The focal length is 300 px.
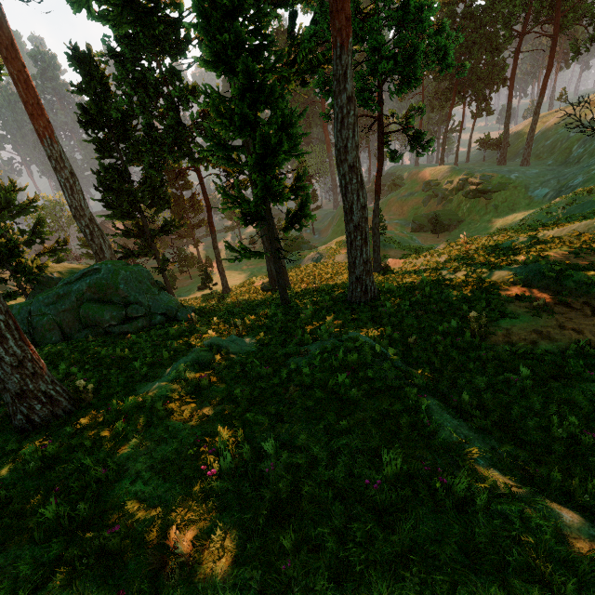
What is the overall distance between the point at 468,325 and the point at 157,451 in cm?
874

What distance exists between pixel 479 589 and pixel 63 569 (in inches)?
161

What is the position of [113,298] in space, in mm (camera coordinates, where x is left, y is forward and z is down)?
(9576, 15516, 73)

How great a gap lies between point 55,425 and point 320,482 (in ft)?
20.2

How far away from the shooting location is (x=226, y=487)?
3.73 m

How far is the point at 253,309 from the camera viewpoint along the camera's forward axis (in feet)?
54.7

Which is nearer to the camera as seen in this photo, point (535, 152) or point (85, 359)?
point (85, 359)

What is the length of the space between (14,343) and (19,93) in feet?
83.6

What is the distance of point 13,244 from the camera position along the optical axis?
20.6 m

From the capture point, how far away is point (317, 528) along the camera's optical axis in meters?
2.99

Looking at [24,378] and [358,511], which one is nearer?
[358,511]

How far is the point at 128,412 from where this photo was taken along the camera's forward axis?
5.95 metres

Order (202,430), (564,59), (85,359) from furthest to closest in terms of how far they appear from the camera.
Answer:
1. (564,59)
2. (85,359)
3. (202,430)

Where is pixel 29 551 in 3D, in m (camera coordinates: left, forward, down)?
(3.19, 3.54, 3.02)

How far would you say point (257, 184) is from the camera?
11.1 meters

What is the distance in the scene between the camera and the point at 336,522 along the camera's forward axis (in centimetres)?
303

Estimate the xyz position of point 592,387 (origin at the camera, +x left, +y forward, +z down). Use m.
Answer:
(-5.62, 5.66, 1.71)

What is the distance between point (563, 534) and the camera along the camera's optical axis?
9.74ft

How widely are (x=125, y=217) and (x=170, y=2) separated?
17807mm

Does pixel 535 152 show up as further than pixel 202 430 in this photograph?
Yes

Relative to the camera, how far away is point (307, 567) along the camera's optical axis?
268 centimetres

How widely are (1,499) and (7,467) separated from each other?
3.31 ft

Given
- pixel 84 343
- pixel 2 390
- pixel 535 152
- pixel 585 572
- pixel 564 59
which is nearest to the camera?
pixel 585 572
